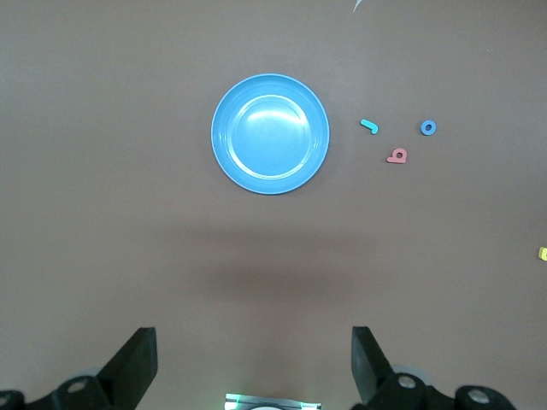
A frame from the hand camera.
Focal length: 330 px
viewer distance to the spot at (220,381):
65.9cm.
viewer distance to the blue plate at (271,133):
56.9cm.
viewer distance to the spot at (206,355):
65.0cm.
